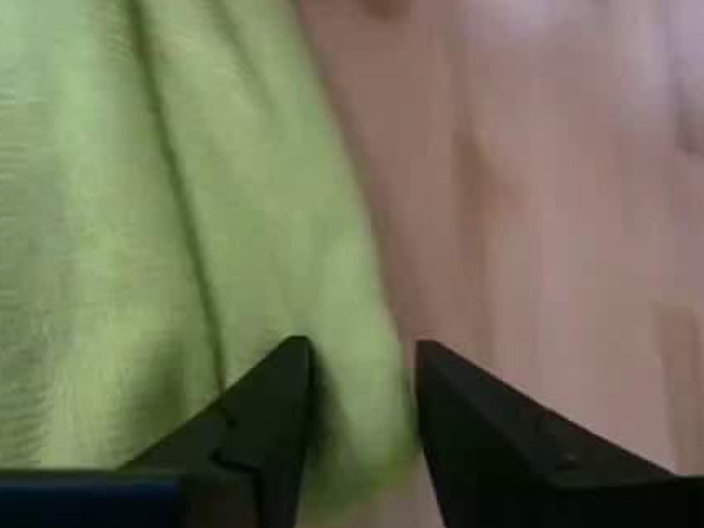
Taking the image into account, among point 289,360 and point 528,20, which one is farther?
point 528,20

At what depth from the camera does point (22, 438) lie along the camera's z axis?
8.1 cm

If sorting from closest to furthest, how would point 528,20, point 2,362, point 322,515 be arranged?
point 2,362
point 322,515
point 528,20

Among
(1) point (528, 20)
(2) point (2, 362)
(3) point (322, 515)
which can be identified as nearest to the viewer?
(2) point (2, 362)

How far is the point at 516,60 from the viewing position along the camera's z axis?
0.176m

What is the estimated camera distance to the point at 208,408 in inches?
2.88

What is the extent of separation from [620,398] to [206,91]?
0.151m

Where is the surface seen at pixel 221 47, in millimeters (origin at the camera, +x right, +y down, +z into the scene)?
(-27, -45, 110)

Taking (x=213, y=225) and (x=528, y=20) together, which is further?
(x=528, y=20)

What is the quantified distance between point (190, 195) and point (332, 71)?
0.169 ft

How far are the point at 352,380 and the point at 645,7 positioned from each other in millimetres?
222

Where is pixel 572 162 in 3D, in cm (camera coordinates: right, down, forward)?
(7.3, -3.4, 18.1)

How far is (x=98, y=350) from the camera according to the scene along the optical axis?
0.289 ft

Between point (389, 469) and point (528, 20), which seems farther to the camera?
point (528, 20)

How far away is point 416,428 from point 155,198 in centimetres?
6.5

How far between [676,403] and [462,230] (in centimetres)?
10.7

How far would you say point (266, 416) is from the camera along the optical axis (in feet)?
0.233

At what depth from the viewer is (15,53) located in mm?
91

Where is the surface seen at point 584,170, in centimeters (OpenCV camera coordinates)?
(7.8, -3.1, 18.4)

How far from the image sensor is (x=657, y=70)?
22.7cm

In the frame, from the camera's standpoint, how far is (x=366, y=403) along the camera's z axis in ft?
0.334

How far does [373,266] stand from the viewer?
11.3 centimetres

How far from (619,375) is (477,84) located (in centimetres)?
10.1
